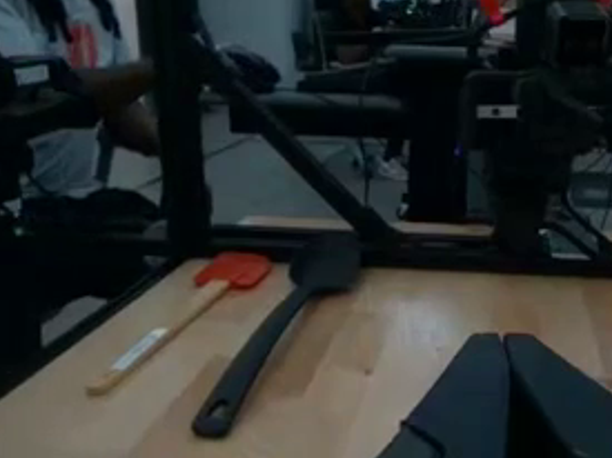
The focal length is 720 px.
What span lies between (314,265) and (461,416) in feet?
2.12

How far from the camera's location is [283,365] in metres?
0.56

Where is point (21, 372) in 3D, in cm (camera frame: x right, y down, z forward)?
(-20.2, 10.5, 56.6)

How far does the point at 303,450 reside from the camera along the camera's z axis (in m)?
0.45

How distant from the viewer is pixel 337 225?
2.852 ft

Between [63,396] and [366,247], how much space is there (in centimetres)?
34.5

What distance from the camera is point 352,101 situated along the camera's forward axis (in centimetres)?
119.3

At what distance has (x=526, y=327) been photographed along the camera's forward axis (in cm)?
60.6

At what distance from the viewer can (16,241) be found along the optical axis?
2.947 feet

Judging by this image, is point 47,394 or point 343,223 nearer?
point 47,394

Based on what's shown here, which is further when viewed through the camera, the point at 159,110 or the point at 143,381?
the point at 159,110

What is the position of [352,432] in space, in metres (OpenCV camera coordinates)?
(0.031, 0.131, 0.464)

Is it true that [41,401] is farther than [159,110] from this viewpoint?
No

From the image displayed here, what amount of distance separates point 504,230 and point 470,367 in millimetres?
680

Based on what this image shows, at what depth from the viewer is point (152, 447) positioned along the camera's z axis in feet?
1.52

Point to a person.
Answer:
(27, 18)

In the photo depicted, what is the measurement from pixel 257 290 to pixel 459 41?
2.158 ft

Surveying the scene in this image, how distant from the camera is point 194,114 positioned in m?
0.79
